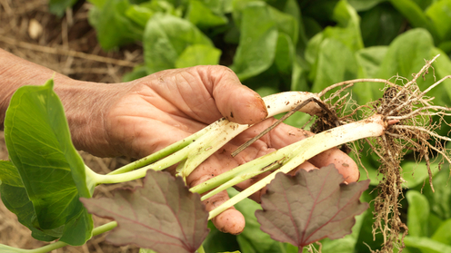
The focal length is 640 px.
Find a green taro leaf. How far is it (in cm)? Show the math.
Position in the image: (48, 161)
Opposite edges: (23, 87), (75, 245)
Size in the image = sqrt((75 - 23)**2 + (245 - 87)**2) = 166 px
Physical size ~ 9.0 cm
Depth = focal length * physical size / size in the image = 640 * 9.0 / 166 = 34.7 cm
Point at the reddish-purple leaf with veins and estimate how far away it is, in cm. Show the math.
Position in the image: (155, 217)
Opposite edges: (81, 199), (208, 230)
Size in the image = sqrt((208 - 81)**2 + (230 - 199)**2) = 131 px
Physical size ~ 6.5 cm
Depth = focal length * physical size / size in the image = 640 * 6.5 / 131 = 31.8 cm
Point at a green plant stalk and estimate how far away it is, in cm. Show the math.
Position in the image: (200, 142)
Opposite edges: (89, 182), (313, 95)
Size in the image = sqrt((313 - 89)**2 + (182 - 95)**2) = 240 px
Physical size ~ 16.5 cm
Depth = focal length * physical size / size in the image = 640 * 16.5 / 240 = 44.0 cm
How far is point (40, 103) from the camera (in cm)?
32.1
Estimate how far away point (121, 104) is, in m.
0.46
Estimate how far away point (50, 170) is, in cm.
35.3
